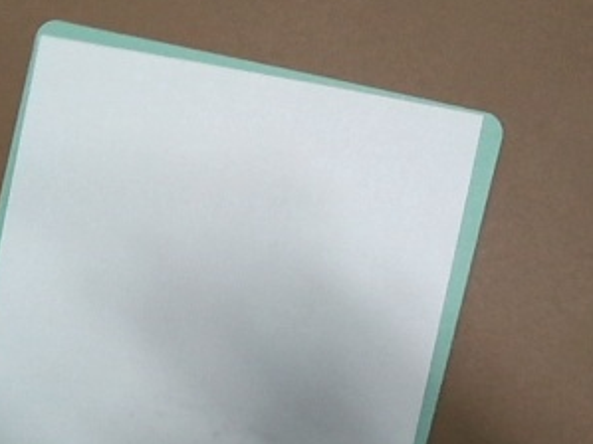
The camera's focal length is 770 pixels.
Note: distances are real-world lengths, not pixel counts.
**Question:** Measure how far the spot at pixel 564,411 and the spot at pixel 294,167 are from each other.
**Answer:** 163 millimeters

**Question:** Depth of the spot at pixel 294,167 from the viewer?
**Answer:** 353 millimeters

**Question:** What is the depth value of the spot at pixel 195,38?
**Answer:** 364 millimeters

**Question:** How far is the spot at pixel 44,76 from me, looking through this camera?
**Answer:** 370 millimeters

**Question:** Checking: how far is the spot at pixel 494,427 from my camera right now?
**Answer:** 337 millimeters

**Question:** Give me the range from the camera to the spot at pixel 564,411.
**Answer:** 334 millimeters

